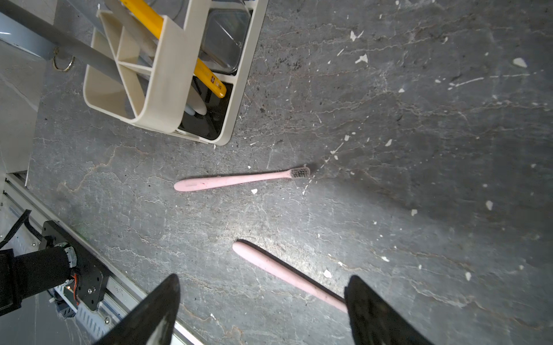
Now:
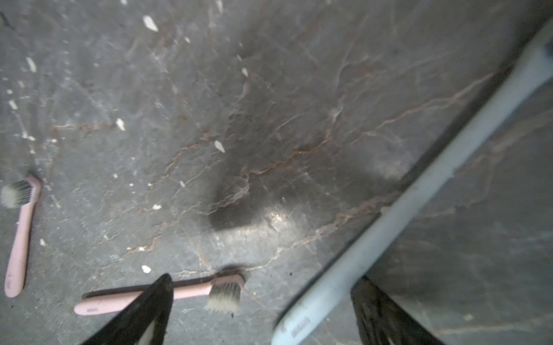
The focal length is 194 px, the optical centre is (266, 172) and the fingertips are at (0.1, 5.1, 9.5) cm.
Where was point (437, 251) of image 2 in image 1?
out of view
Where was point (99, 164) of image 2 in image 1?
[371, 209]
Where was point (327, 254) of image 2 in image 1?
out of view
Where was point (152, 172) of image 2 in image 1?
[405, 245]
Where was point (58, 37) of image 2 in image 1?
[424, 154]
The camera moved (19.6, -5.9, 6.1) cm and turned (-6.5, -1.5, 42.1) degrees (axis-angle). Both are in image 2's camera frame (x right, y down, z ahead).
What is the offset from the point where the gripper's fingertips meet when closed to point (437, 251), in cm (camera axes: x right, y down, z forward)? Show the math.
Same point in image 1: out of view, so can't triangulate
Depth ~ 8.3 cm
Right of the camera ~ 7.3 cm
Down from the camera ~ 3.2 cm
Offset = (right, down, depth) - fingertips = (7.3, 3.2, 8.3) - (0.1, 5.1, 9.5) = (7.2, -1.9, -1.2) cm
Between the fingers? no
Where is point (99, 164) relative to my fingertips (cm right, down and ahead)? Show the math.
Same point in image 1: (371, 209)
Lens distortion: small
With the camera's turn undone = (371, 209) rotated by (6.5, 1.5, -42.1) degrees = (368, 106)
Shift in x = 368 - 99 = 269 px
Pixels from centre = 368 - 266 = 102 px
Depth = (focal length * move right - pixels from centre * move ahead) / shift = (194 * 19.6 - 102 * 6.1) / 269 = (3802.4 - 622.2) / 269 = 3180.2 / 269 = 11.8 cm
Right of the camera = (x - centre x) * depth / focal length = (99 - 266) * 11.8 / 194 = -10.2 cm
Down from the camera = (y - centre y) * depth / focal length = (164 - 172) * 11.8 / 194 = -0.5 cm
Offset = (right, down, depth) - fingertips = (-10.2, -0.5, 11.8) - (0.1, 5.1, 9.5) = (-10.3, -5.6, 2.3) cm
Between the fingers? no
